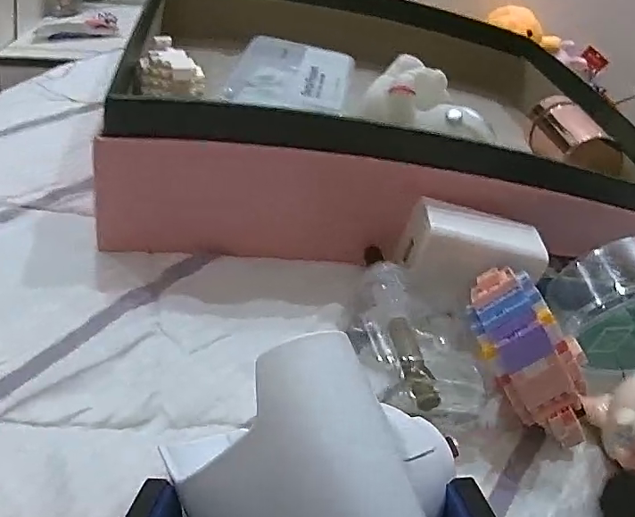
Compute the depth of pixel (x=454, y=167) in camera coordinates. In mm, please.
191 mm
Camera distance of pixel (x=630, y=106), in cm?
138.5 cm
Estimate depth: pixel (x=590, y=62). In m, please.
1.285 m
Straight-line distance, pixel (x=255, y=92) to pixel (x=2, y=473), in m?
0.178 m
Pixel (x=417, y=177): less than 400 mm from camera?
Yes
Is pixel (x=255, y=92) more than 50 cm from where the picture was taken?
No
